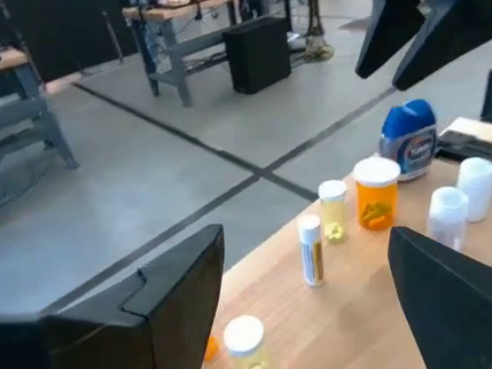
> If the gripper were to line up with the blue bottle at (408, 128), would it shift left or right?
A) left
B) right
B
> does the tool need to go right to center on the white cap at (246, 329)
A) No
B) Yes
A
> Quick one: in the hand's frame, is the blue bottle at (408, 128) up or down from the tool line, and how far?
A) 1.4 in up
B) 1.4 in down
B
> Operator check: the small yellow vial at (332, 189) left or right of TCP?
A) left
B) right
B
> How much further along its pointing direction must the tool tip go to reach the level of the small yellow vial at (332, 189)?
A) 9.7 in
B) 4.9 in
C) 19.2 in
A
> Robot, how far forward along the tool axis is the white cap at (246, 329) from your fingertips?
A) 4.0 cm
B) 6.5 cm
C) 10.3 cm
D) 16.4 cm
C
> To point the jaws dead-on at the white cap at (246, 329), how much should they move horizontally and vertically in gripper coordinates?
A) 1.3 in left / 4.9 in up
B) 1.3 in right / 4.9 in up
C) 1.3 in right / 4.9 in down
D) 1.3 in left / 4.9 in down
D
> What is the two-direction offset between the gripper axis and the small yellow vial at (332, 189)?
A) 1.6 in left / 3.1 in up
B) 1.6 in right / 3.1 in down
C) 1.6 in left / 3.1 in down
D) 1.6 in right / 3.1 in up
B
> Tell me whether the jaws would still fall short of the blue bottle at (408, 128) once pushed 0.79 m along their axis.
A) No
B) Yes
A
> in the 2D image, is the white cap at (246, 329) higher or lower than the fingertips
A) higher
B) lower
B
